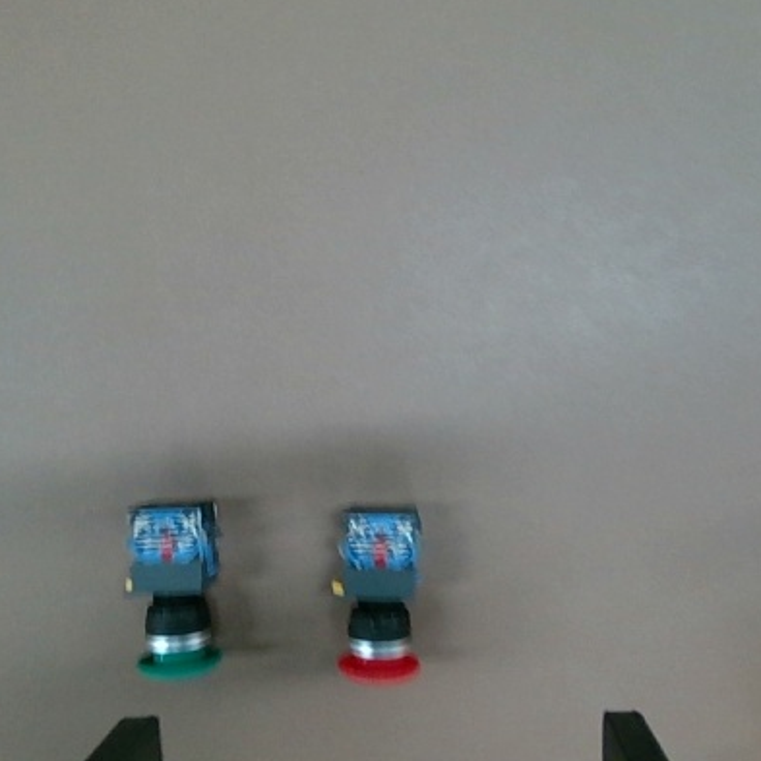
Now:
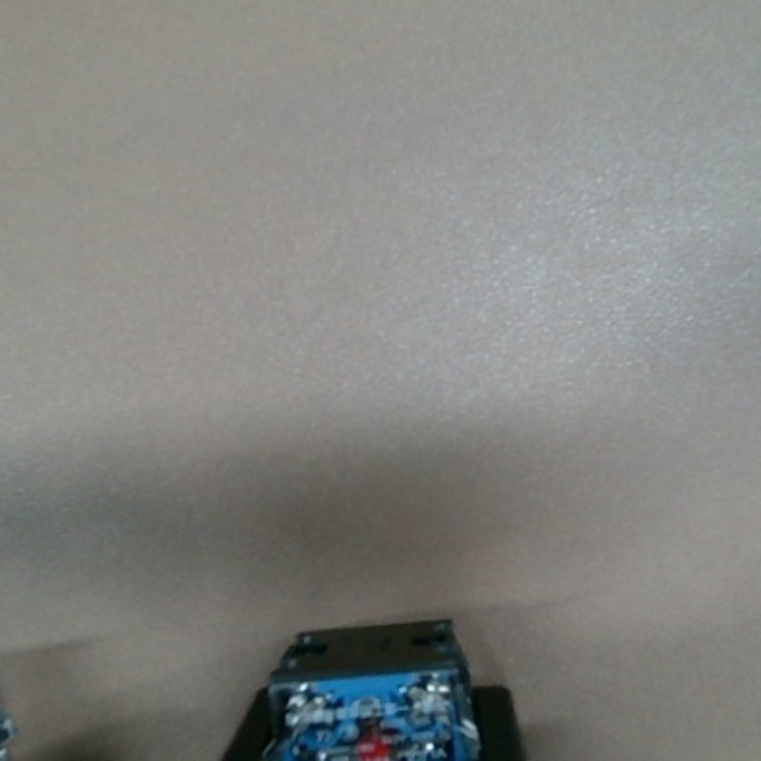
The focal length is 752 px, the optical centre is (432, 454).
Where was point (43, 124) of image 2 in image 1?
[273, 276]
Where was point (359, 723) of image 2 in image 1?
[376, 535]
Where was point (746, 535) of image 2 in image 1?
[549, 485]
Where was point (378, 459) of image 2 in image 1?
[397, 434]
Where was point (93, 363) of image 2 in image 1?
[280, 378]
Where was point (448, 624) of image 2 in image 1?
[418, 507]
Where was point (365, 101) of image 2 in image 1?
[409, 284]
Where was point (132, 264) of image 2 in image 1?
[303, 339]
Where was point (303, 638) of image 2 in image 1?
[355, 506]
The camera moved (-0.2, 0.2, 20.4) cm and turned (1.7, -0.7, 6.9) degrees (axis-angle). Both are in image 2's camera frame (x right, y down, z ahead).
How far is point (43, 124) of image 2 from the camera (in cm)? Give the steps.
Match in image 1: (273, 276)
Lens distortion: small
Without the rotation = (273, 276) rotated by (-1.7, 0.7, -6.9) degrees = (265, 319)
Shift in x = 265 − 43 = 222 px
Pixels from centre = 265 − 432 = -167 px
Depth = (focal length × move right − pixels from centre × move ahead) ÷ shift = (752 × (-0.2) − (-167) × 20.4) ÷ 222 = (-150.4 − (-3406.8)) ÷ 222 = 3256.4 ÷ 222 = 14.7 cm
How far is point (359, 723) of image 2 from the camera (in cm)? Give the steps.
Match in image 1: (376, 535)
Lens distortion: small
Without the rotation = (376, 535) rotated by (-1.7, 0.7, -6.9) degrees = (397, 563)
Shift in y = 563 − 723 = -160 px
Pixels from centre = 563 − 454 = 109 px
Depth = (focal length × move down − pixels from centre × move ahead) ÷ shift = (752 × 0.2 − 109 × 20.4) ÷ (-160) = (150.4 − 2223.6) ÷ (-160) = -2073.2 ÷ (-160) = 13.0 cm
